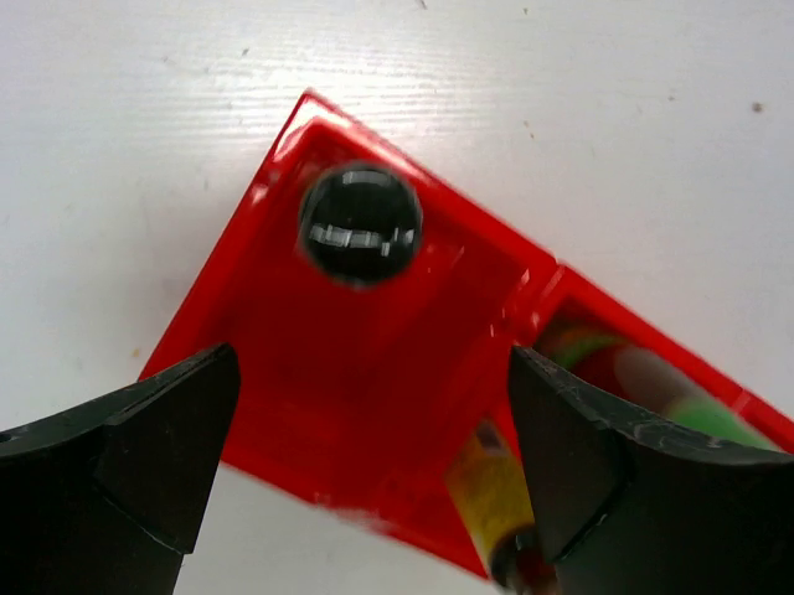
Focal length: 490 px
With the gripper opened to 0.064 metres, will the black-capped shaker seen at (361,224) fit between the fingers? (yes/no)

yes

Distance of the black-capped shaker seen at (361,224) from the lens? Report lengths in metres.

It's roughly 0.151 metres from the lens.

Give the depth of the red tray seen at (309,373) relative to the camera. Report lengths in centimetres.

The camera is 27.9 centimetres from the red tray seen at (309,373).

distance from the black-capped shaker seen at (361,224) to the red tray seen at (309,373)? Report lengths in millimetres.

It's about 148 millimetres.

